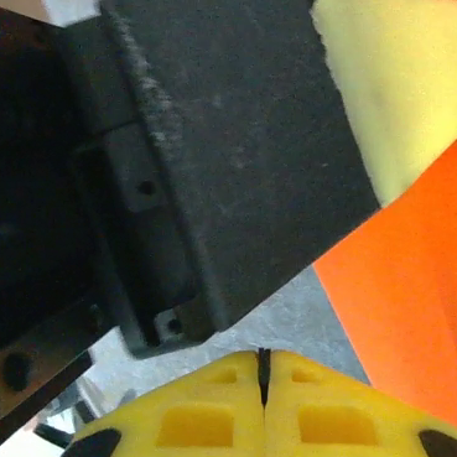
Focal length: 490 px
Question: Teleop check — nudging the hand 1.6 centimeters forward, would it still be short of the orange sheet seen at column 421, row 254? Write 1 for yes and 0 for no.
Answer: 1

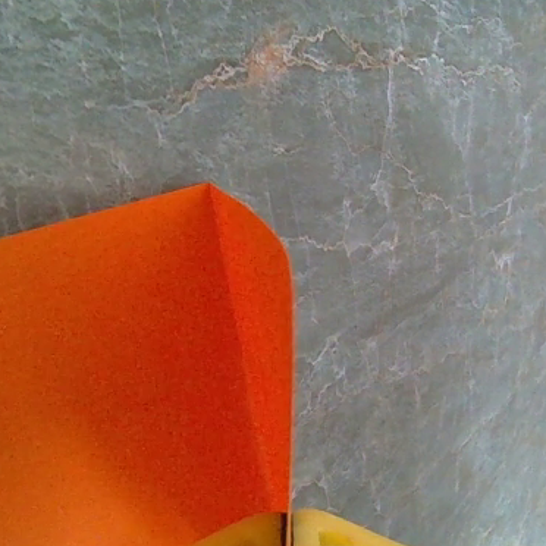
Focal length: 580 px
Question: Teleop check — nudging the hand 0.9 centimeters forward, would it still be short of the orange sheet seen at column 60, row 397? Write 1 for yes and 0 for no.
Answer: 1

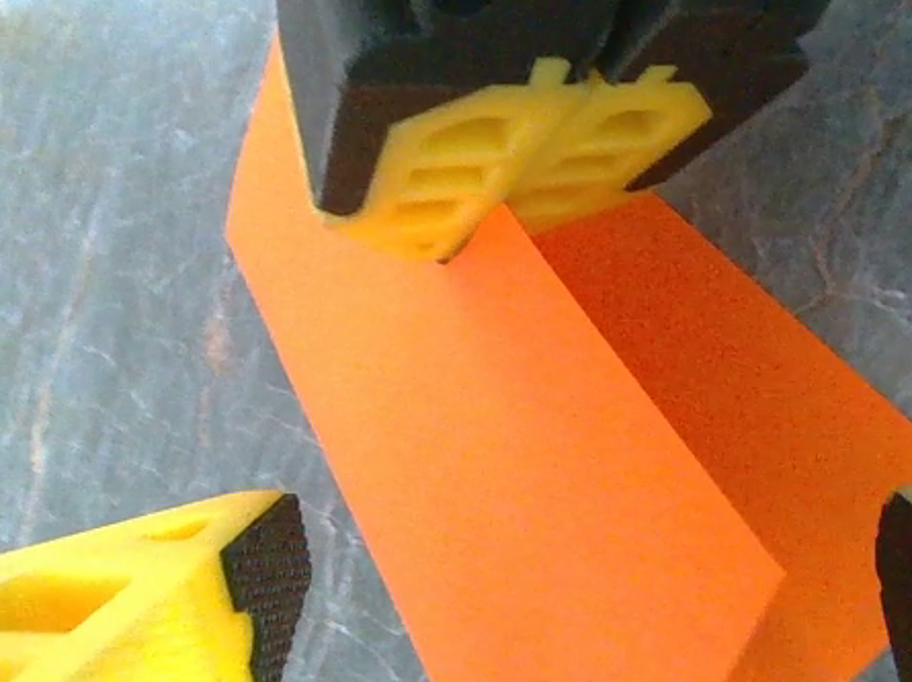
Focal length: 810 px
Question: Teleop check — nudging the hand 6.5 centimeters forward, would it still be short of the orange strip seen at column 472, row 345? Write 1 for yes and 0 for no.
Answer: 0

